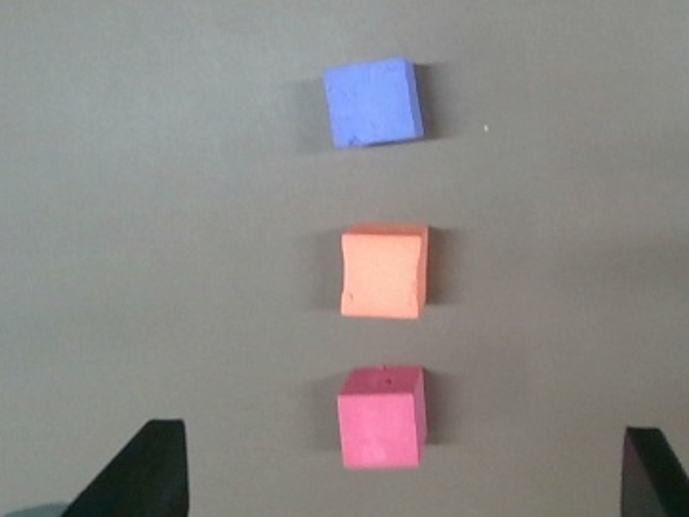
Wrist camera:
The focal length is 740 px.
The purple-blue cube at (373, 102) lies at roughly 54 centimeters from the camera.
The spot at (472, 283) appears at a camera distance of 61 centimeters.
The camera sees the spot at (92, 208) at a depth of 66 centimeters.
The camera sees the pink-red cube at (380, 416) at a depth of 58 centimeters.
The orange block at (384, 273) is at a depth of 57 centimeters.
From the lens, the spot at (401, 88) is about 53 centimeters away.
